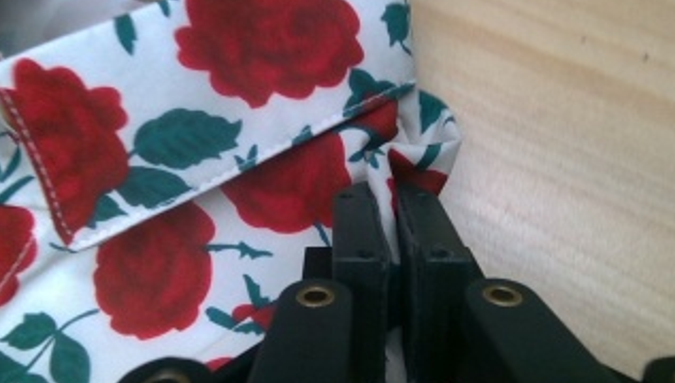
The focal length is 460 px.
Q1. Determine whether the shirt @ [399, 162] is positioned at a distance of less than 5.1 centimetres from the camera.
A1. No

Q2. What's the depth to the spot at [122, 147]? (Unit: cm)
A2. 10 centimetres

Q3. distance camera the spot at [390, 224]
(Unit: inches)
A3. 4 inches

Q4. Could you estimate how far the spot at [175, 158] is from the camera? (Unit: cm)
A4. 10 centimetres

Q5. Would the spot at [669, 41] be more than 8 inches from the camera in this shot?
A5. No

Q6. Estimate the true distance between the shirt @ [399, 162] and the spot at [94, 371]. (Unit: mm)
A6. 77 millimetres

